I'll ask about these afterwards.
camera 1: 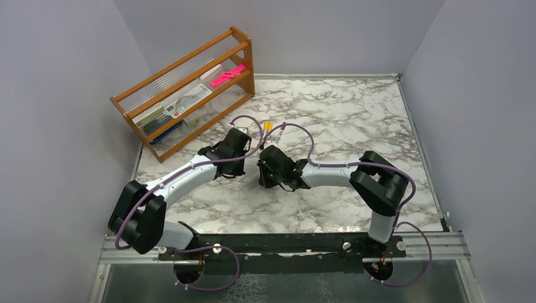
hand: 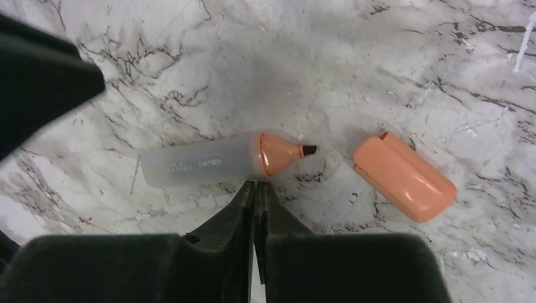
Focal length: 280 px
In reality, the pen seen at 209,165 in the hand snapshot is 1.0 inches wide.
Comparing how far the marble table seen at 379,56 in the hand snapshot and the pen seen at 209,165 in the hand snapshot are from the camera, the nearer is the marble table.
